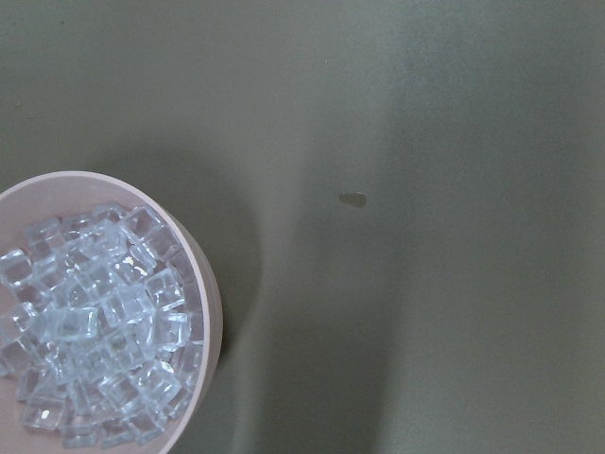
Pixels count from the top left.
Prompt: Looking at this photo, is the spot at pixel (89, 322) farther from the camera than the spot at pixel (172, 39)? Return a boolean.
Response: False

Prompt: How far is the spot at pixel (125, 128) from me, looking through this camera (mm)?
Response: 389 millimeters

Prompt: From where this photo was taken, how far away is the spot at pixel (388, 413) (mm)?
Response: 319 millimeters

